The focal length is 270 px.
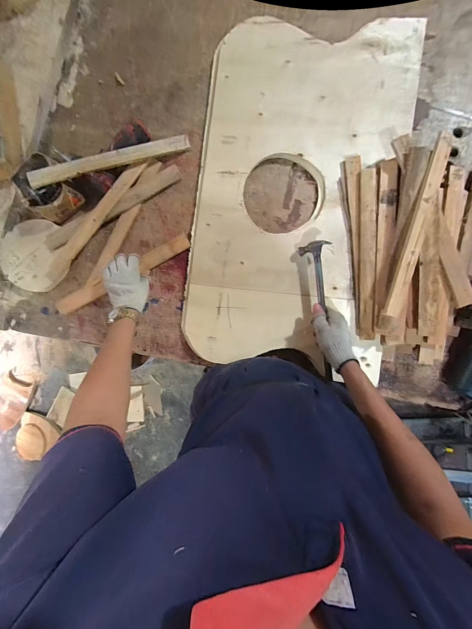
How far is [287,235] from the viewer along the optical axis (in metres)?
0.62

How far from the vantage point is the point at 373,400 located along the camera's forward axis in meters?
0.46

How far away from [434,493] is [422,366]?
30.0 cm

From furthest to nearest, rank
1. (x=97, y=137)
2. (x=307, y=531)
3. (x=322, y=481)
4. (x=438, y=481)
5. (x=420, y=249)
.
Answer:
(x=97, y=137) → (x=420, y=249) → (x=438, y=481) → (x=322, y=481) → (x=307, y=531)

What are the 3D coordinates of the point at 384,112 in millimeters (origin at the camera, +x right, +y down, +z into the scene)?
(329, -449, 601)

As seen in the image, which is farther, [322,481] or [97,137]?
[97,137]

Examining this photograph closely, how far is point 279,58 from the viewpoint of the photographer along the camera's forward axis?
0.62m

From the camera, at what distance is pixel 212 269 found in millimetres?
639

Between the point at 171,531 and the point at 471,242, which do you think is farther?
the point at 471,242

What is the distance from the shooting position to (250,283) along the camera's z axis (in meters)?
0.63

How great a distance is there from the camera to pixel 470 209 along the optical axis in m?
0.58

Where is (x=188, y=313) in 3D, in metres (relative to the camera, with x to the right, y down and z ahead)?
(-0.112, -0.001, 0.643)

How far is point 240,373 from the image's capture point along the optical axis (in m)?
0.52

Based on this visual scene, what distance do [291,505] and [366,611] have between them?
0.08 m

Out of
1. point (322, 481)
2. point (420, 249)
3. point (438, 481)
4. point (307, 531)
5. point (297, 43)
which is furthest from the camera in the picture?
point (297, 43)

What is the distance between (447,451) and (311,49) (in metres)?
1.57

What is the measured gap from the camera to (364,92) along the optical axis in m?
0.60

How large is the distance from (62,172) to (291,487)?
0.73 meters

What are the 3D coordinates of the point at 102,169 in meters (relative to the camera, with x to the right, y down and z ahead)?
(-0.306, -0.332, 0.621)

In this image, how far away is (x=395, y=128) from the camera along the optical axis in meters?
0.59

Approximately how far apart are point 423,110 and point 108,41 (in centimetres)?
77.0

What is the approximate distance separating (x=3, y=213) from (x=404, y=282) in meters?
0.98
